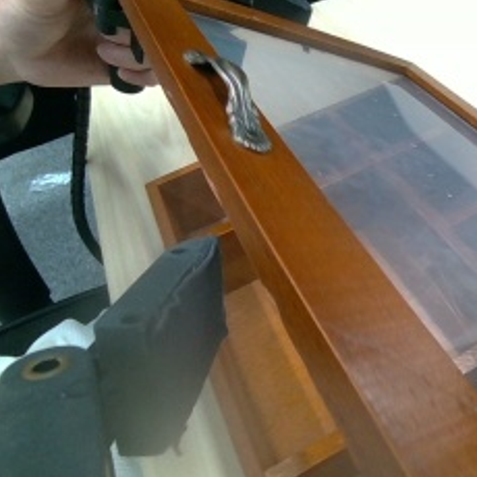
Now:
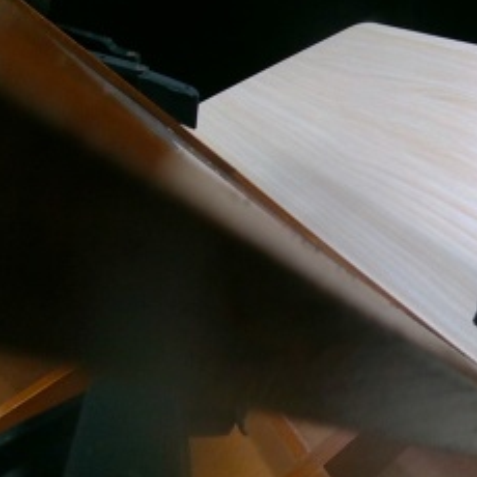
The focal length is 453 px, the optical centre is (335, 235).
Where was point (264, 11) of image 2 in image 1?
out of view
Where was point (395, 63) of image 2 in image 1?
out of view
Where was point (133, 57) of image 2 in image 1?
out of view
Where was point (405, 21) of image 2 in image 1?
out of view
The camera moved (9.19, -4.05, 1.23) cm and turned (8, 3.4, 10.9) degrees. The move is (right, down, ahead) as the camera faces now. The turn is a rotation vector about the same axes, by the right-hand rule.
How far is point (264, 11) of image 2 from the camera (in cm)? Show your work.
Same point in image 1: out of view, so can't triangulate
Depth by eye: about 97.5 cm
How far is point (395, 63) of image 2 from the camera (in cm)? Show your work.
Same point in image 1: out of view, so can't triangulate
Depth by eye: about 54.0 cm
